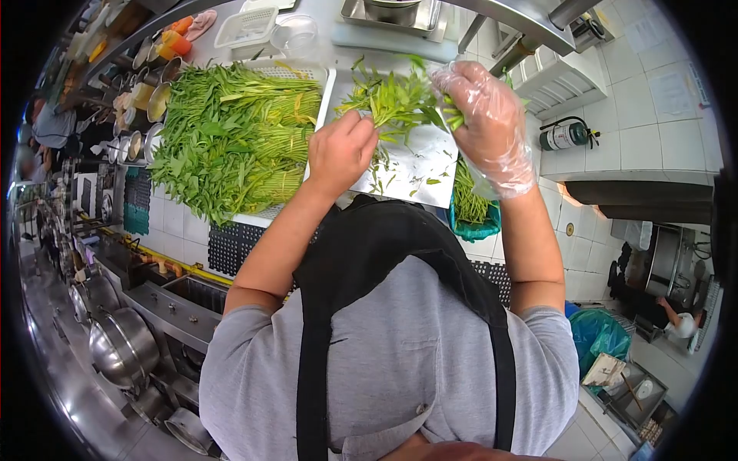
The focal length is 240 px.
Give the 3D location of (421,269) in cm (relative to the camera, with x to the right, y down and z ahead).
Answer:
(6.5, 5.3, 28.9)

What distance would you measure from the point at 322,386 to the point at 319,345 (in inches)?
1.64

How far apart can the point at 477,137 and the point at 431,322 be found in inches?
7.74

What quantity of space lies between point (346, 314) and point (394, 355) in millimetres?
66

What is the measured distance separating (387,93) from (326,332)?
36.5 cm

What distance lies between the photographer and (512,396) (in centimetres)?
15.2

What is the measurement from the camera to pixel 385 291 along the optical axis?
0.844 ft

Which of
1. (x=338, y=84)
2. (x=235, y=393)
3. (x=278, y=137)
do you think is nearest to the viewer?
(x=235, y=393)

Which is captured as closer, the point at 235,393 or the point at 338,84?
the point at 235,393

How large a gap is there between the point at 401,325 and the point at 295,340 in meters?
0.106

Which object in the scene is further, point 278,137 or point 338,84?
point 338,84

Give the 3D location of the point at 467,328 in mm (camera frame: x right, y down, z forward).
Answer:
(104, 108, 221)

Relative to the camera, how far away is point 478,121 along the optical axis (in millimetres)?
197

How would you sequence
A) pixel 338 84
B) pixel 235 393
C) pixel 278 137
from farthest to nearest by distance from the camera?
pixel 338 84 > pixel 278 137 > pixel 235 393

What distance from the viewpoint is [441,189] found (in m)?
0.627

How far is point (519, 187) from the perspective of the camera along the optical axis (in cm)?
24.1

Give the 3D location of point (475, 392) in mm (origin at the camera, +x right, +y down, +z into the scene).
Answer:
(97, 151, 161)

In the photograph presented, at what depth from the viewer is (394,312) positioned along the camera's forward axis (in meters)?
0.236

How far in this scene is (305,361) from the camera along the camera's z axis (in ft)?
0.603

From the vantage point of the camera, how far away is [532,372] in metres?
0.167

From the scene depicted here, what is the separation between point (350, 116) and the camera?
310mm

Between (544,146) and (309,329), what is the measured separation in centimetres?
180.9

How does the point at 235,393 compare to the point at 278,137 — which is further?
the point at 278,137
